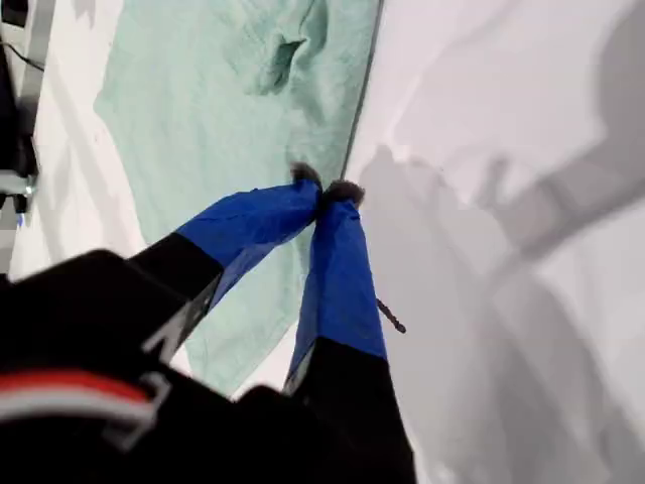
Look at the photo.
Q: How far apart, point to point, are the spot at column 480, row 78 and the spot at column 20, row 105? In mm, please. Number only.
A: 571
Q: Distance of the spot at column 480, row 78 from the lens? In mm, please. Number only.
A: 180
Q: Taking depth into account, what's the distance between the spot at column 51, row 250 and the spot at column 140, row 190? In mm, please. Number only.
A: 241
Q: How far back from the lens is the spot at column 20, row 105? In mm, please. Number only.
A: 574
